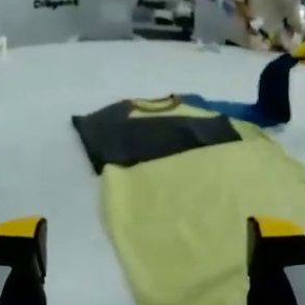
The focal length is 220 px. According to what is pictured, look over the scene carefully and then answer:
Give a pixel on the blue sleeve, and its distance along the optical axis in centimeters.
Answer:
[267,95], 46.4 centimeters

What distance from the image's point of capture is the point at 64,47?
87.1 centimetres

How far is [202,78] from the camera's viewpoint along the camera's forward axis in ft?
2.302

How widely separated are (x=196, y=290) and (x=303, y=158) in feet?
1.183

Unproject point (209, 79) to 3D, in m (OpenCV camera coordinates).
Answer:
(0.190, -0.239, 0.701)

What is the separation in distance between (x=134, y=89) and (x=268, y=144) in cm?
35.5

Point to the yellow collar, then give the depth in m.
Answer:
(154,105), 0.489 m

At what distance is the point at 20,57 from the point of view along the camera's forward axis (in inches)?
28.77

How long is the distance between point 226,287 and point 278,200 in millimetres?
170

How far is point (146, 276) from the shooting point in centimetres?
20.9

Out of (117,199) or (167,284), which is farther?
(117,199)

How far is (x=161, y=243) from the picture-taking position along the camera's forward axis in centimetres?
24.3

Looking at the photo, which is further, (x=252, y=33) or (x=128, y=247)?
(x=252, y=33)

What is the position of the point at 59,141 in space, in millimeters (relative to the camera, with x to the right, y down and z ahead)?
(-161, -16, 364)

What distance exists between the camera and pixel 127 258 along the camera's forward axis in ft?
0.733

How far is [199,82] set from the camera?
663 millimetres

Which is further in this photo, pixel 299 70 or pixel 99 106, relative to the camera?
pixel 299 70

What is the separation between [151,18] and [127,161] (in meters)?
2.602

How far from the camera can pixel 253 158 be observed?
38.3cm

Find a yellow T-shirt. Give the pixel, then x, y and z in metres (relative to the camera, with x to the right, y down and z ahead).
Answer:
(209,221), at (0.072, 0.090, 0.272)
